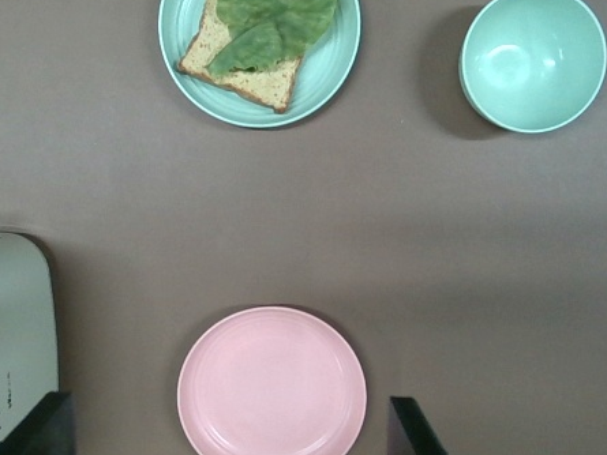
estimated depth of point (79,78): 53.2 cm
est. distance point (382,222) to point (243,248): 14.9 cm
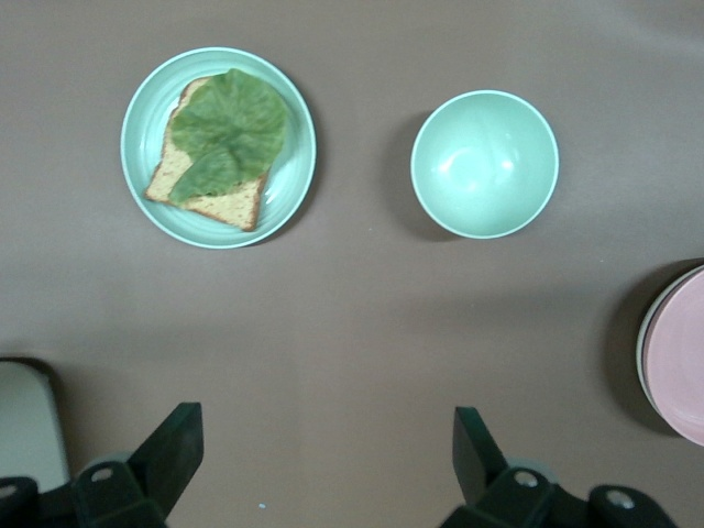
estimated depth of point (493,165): 43.1 cm
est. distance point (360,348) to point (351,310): 4.3 cm
